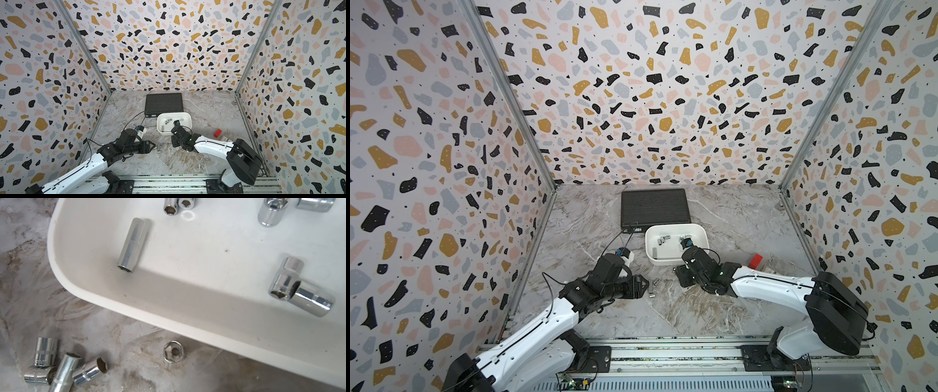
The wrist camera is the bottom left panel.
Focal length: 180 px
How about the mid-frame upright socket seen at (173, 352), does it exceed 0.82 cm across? yes
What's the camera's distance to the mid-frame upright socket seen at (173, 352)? 166 mm
